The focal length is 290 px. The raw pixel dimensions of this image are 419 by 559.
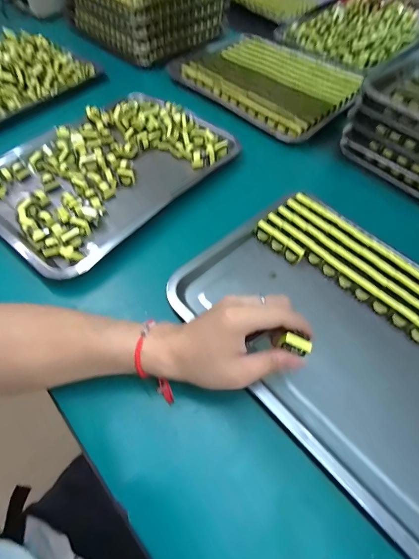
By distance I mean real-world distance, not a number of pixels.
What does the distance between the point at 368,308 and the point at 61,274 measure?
14.96 inches

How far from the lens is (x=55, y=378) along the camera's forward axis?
0.288 meters

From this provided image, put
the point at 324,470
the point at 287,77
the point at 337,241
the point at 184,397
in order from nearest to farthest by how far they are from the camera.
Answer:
the point at 324,470 < the point at 184,397 < the point at 337,241 < the point at 287,77

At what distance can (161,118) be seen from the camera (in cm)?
51.1

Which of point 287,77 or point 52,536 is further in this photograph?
point 287,77

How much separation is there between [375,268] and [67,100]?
0.661m

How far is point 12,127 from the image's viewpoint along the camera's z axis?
56.4 centimetres

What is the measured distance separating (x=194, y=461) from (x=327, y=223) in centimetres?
33.6

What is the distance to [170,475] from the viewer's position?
292 millimetres

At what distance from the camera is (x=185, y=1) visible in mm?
662

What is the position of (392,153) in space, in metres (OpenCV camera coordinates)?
(0.286, -0.198, 0.462)

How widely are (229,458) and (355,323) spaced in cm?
21.7

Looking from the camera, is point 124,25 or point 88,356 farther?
point 124,25

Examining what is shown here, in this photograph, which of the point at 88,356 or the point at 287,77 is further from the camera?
the point at 287,77

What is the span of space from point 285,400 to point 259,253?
0.194 metres

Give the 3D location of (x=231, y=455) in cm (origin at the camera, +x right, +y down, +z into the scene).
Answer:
(2.1, 17.3, 29.0)

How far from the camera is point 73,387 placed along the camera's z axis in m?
0.297

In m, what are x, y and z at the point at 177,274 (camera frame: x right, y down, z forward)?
(-0.040, -0.007, 0.368)

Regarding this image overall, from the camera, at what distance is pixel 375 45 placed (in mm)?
677

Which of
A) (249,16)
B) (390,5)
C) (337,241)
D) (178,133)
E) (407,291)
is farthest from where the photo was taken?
(249,16)

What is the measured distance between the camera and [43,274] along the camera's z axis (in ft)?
1.185

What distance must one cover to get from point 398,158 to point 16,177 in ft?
1.985

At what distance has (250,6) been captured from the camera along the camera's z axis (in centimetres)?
86.1
